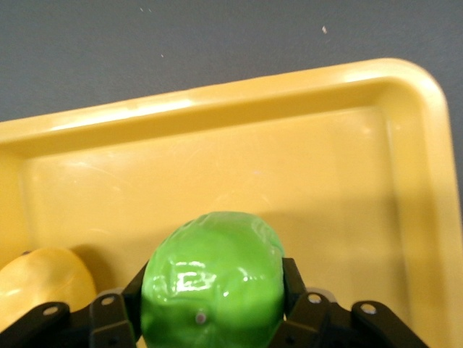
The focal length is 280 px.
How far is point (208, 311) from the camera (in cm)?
11.0
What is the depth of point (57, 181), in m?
0.218
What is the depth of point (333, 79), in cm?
17.7
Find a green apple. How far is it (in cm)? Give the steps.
Position in the image: (213, 291)
Edge pixels: (143, 279), (282, 279)
Apparent size = 282 − 143 = 139 px
Actual size ≈ 6.0 cm
Distance from the camera = focal length × actual size ÷ apparent size = 280 × 6.0 ÷ 139 = 12.1 cm
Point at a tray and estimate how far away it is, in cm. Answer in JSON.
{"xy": [335, 152], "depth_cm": 20.2}
